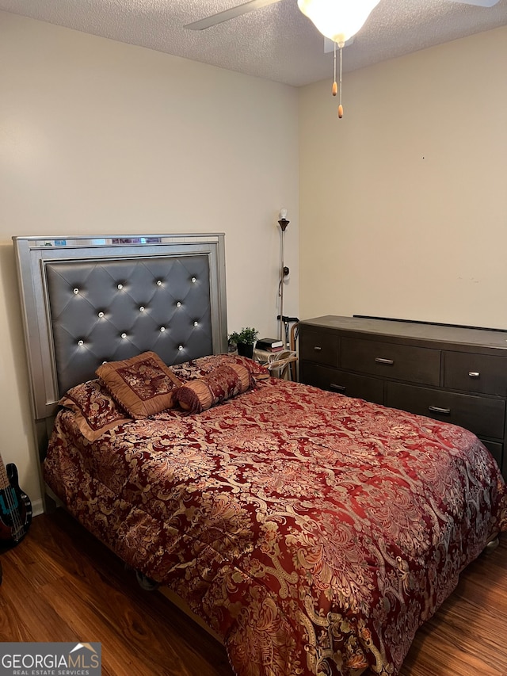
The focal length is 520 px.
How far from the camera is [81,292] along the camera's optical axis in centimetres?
278

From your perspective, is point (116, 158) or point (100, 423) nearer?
point (100, 423)

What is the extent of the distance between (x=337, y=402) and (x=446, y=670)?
1274 mm

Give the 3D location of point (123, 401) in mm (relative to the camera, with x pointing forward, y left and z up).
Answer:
(2602, 653, -318)

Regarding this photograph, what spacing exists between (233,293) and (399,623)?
248 centimetres

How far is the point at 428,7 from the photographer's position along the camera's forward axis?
8.45 feet

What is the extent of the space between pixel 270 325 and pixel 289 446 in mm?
1912

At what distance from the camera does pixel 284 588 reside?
1.55m

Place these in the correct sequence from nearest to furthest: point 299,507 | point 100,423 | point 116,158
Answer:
point 299,507 → point 100,423 → point 116,158

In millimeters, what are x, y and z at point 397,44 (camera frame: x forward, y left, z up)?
(3117, -864, 1761)

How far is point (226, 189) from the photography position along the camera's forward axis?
3.60m

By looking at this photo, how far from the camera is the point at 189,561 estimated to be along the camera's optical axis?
1.87 metres

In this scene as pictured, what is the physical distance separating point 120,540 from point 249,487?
72cm

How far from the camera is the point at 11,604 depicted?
2.19m

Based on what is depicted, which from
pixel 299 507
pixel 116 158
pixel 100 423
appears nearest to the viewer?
pixel 299 507

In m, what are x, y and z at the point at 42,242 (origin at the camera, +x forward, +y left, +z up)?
(2.59, 1.06, 0.48)

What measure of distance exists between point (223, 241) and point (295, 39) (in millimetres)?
1252

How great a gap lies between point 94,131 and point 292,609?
2.58 m

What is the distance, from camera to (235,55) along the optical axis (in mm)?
3172

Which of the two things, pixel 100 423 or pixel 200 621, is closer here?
pixel 200 621

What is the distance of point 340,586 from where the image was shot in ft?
5.05

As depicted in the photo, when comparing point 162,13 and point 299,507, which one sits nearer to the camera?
point 299,507

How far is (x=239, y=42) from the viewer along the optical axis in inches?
116
